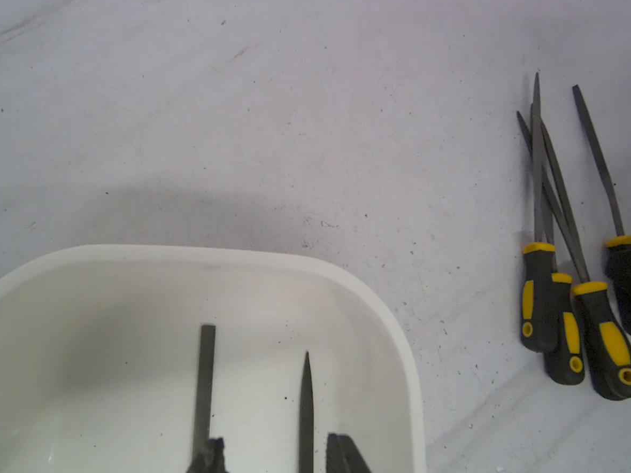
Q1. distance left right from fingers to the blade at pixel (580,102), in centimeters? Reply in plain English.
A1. Relative to the jaws, the side-to-side position of the blade at pixel (580,102) is 23 cm right.

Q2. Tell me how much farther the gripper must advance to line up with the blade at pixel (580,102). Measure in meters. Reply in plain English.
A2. The approach-axis offset between the TCP and the blade at pixel (580,102) is 0.21 m.

